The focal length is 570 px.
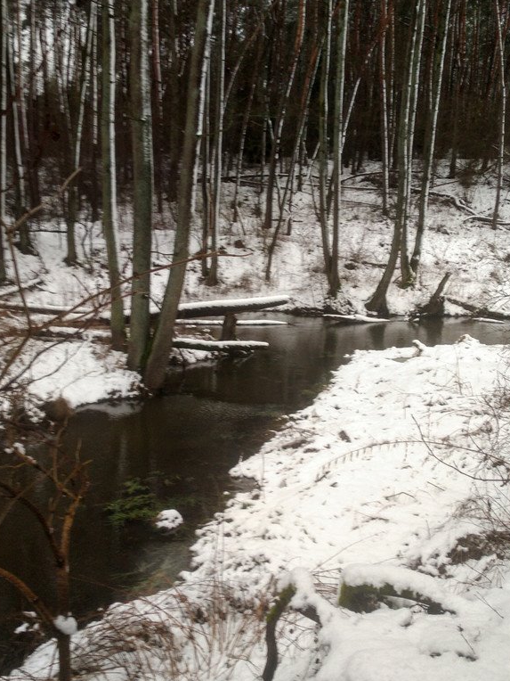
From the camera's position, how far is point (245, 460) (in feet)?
22.4

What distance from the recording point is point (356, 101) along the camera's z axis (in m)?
23.9

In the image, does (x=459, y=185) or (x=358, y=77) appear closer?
(x=358, y=77)

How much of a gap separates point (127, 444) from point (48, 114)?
6.15 m

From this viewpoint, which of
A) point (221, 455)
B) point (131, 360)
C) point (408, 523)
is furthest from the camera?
point (131, 360)

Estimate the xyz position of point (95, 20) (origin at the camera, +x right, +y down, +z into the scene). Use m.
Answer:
(-3.42, -6.86, 12.58)

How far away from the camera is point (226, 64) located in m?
19.5

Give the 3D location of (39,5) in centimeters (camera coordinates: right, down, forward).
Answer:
(-515, -798, 1405)

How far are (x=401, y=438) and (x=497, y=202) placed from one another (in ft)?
51.9

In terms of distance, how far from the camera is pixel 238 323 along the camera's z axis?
1320cm

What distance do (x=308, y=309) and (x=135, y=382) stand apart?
718 centimetres

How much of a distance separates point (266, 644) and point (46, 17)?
660 inches

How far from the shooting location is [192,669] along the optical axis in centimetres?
321

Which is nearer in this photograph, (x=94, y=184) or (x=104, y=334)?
(x=104, y=334)

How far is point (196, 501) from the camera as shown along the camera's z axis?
5906 mm

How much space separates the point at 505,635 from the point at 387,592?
0.60 m

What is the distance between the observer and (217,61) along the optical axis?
14070mm

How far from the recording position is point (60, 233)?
16180mm

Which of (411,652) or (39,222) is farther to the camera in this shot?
(39,222)

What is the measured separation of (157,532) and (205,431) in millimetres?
2469

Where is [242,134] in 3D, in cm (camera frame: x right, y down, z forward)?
(-40, -667, 1881)

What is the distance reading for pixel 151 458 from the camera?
6882mm

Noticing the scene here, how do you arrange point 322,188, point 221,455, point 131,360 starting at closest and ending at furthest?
point 221,455, point 131,360, point 322,188
